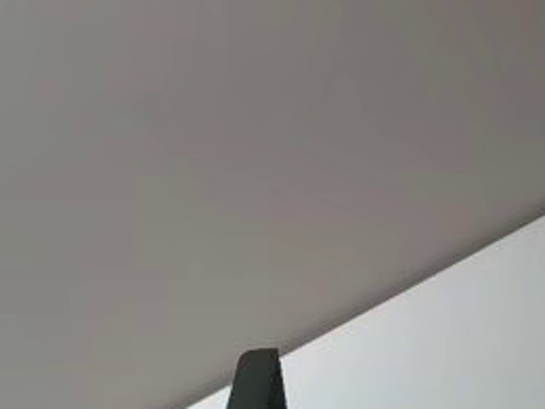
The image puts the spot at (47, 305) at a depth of 52.5 cm.
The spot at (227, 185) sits 53.9 cm from the camera.
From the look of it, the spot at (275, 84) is 52.9 cm from the camera.
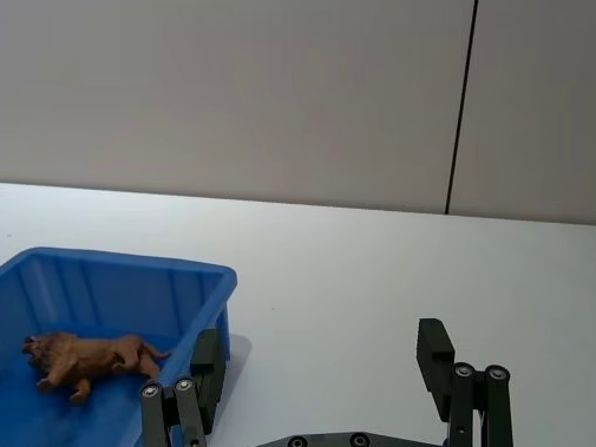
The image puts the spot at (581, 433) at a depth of 29.7 cm.
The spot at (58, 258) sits 36.7 cm from the camera.
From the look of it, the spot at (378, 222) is 56.3 cm from the camera.
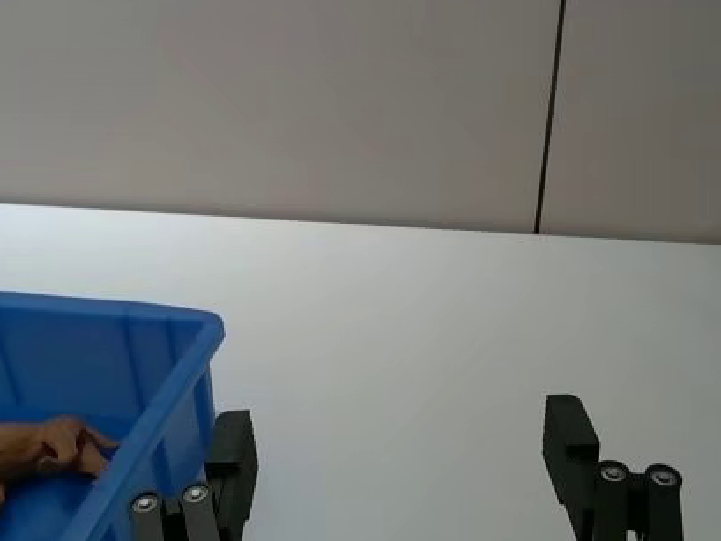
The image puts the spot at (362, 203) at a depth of 61.2 cm.
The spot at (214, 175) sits 61.9 cm from the camera.
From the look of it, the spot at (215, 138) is 60.2 cm from the camera.
